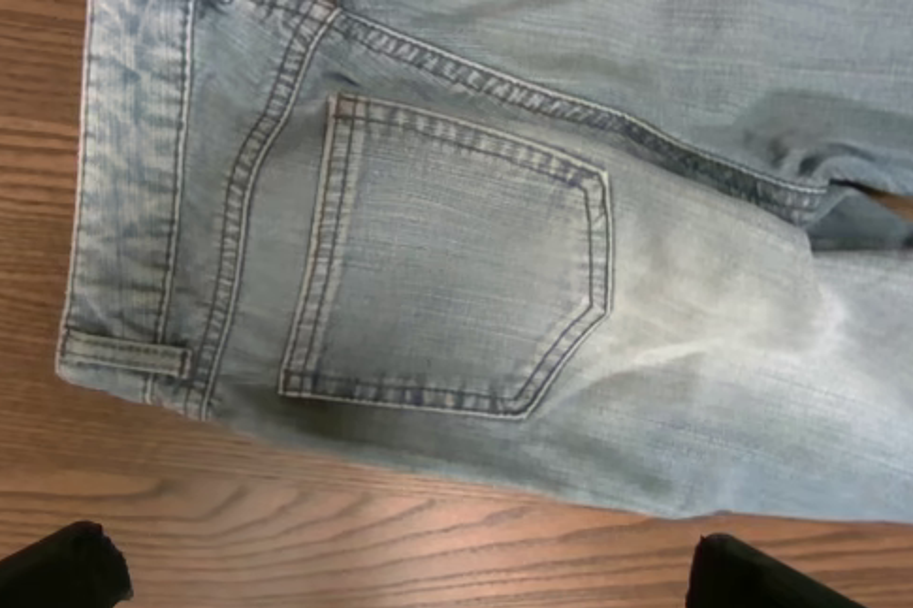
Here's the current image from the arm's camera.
The stitched back pocket: how far in front of the fingers, along the direction the hand points? Roughly is fine.
0.18 metres
Tell the distance of the fingers tips to the denim. Roughly is fine.
0.19 metres
Give me the side offset to the stitched back pocket, measured from the fingertips. Roughly is fine.
right 0.02 metres
